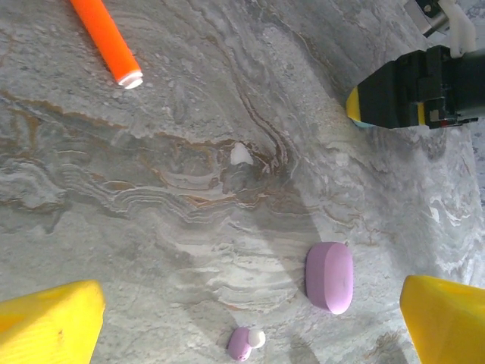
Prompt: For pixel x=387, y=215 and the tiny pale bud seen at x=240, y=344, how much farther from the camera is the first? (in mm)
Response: 156mm

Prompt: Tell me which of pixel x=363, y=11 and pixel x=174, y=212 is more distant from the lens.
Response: pixel x=363, y=11

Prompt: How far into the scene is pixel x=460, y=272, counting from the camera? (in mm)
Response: 481mm

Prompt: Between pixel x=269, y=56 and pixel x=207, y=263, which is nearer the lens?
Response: pixel x=207, y=263

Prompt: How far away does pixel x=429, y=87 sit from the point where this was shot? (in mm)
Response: 246mm

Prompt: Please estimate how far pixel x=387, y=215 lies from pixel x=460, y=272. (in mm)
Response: 243mm

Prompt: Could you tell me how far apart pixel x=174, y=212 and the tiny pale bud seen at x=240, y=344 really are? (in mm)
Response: 101mm

